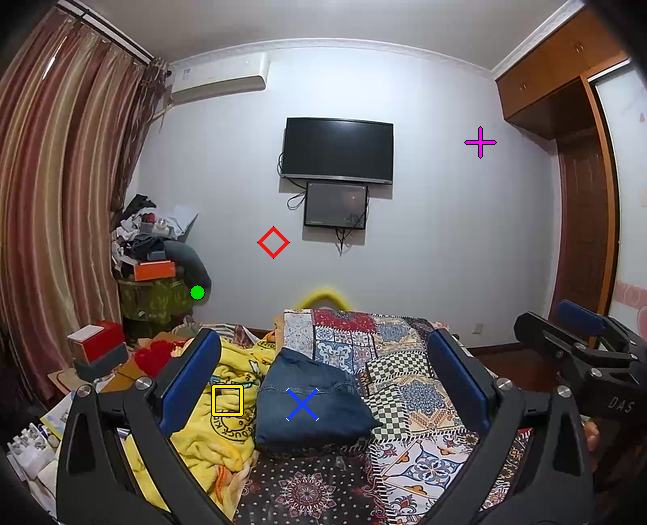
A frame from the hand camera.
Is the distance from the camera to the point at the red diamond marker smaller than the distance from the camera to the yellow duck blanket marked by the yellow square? No.
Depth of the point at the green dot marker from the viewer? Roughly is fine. 1728 millimeters.
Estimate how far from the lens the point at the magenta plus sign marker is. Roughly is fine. 1511 millimeters.
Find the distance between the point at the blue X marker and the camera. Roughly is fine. 449 millimeters.
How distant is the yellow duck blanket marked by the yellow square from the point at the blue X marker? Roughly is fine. 189 millimeters.
